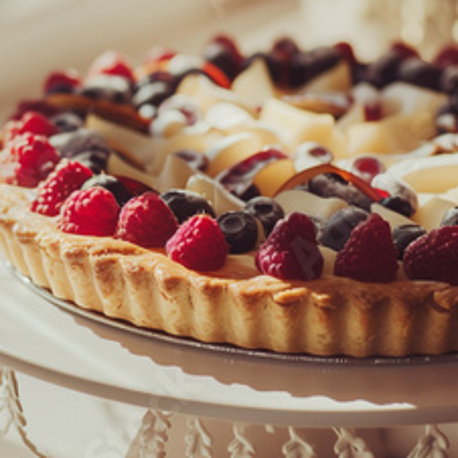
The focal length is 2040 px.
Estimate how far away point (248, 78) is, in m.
0.845
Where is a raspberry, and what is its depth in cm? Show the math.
Location: (369, 252)
Edges: (349, 276), (388, 223)
Apparent span = √((388 - 349)² + (276 - 223)²) = 66 px
Physical span ≈ 2.1 cm
Depth = focal length × physical span / apparent span = 2040 × 2.1 / 66 = 64.9 cm
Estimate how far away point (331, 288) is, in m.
0.656
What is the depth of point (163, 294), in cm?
67.2
